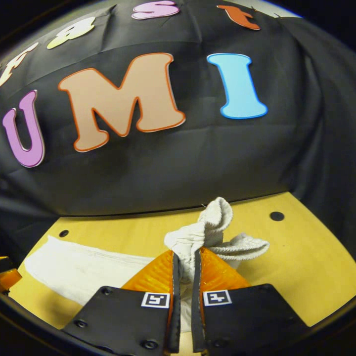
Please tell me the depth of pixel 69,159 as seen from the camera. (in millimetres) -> about 374 mm
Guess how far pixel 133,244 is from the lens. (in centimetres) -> about 37.5 cm
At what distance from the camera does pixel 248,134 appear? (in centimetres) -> about 35.9 cm
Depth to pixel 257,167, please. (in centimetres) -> about 40.9 cm
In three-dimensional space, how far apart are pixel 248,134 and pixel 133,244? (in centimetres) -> about 44.3 cm
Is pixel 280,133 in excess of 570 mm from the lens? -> nope
